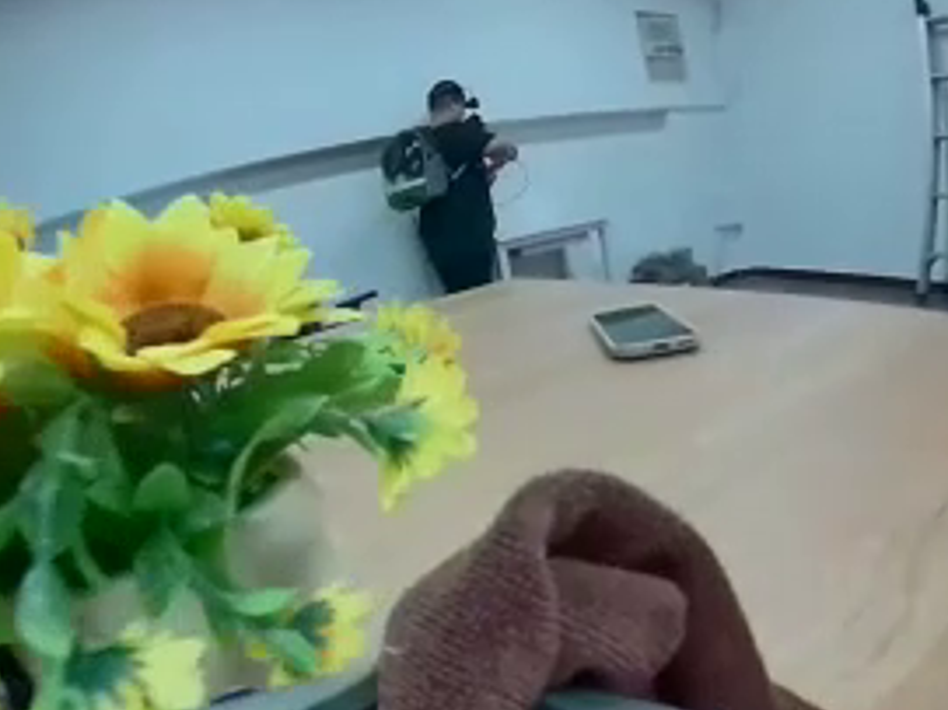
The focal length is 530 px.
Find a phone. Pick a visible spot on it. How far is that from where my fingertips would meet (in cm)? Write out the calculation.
Where the fingertips would meet: at (406, 655), depth ≈ 10.7 cm
Phone: at (631, 334), depth ≈ 50.2 cm
Forward = object depth - fingertip depth = 50.2 - 10.7 = 39.5 cm
Right of the fingertips ≈ 19.7 cm
Down from the fingertips ≈ -12.6 cm
Distance = √(forward² + right² + down²) = √(39.5² + 19.7² + (-12.6)²) = 45.9 cm
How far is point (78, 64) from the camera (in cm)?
225.0
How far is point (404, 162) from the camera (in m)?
2.59
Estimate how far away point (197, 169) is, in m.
2.63
